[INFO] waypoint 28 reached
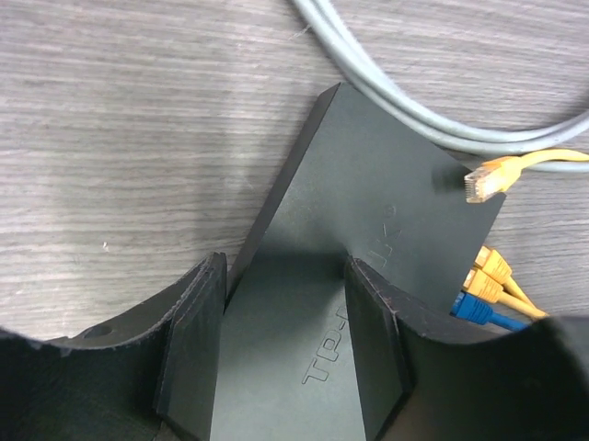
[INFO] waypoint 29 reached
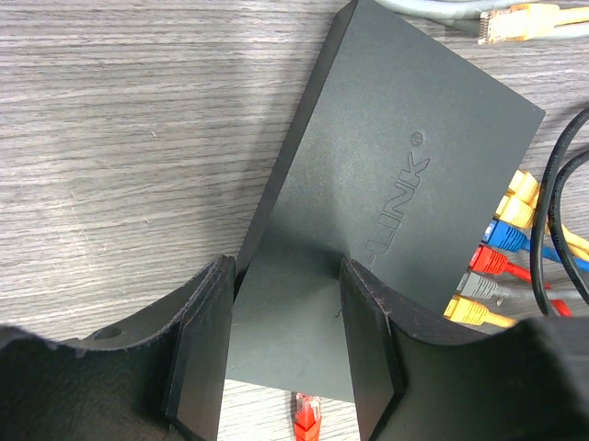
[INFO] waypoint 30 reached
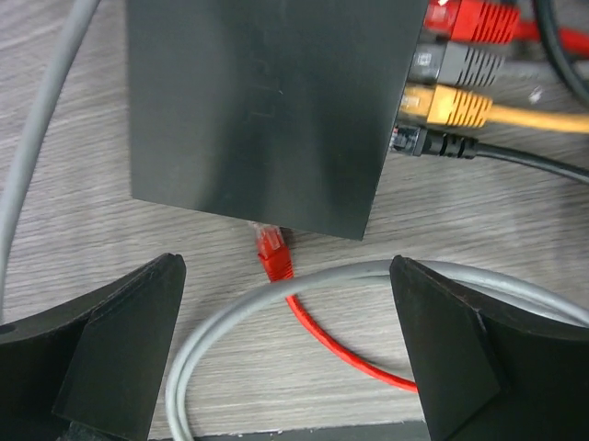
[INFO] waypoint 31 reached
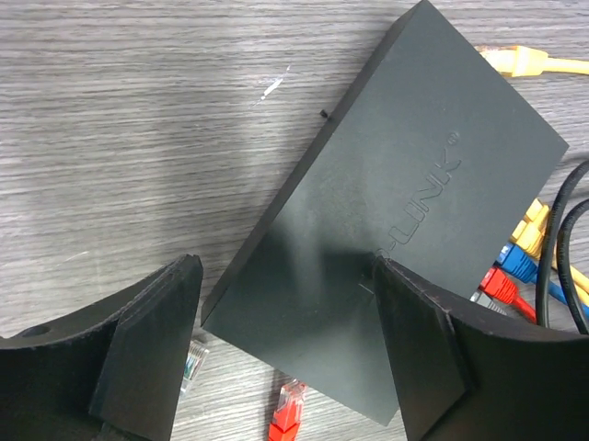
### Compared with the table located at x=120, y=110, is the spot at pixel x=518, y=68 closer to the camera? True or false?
false

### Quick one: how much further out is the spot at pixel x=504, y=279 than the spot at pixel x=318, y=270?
3.5 cm

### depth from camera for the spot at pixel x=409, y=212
15.4 cm

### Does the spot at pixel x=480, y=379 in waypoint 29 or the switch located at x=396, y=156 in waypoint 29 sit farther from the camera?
the switch located at x=396, y=156 in waypoint 29

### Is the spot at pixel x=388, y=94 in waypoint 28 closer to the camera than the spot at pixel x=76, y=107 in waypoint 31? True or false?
false

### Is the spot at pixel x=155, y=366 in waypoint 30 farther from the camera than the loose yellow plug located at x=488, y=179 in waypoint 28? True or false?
false

